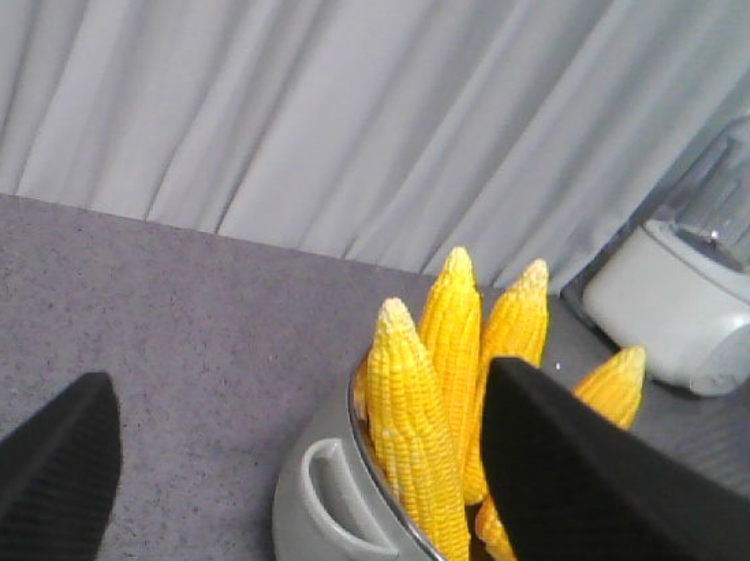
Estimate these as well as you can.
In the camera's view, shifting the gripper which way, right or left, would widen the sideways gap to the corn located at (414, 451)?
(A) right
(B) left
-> (B)
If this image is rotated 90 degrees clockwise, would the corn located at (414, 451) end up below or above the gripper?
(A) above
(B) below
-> (B)
